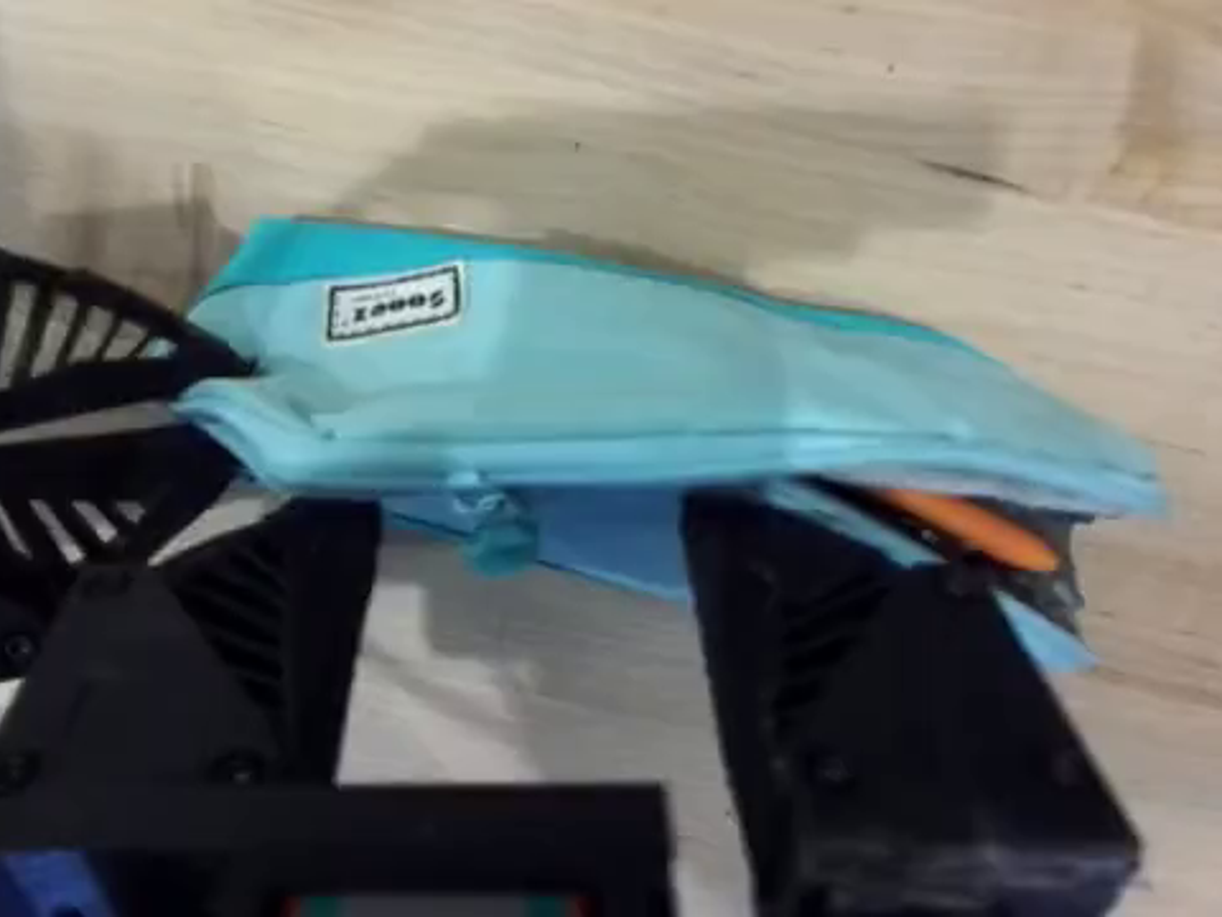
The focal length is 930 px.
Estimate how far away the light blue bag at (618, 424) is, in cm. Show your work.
True size ≈ 20.6 cm
Opposite edges: (260, 370), (1162, 507)
Size in pixels = √((1162 - 260)² + (507 - 370)²) = 912 px
Distance from the camera = focal length × true size / size in pixels = 930 × 20.6 / 912 = 21.0 cm
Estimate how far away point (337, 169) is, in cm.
26.4
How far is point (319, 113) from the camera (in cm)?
26.1
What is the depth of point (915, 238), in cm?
26.2
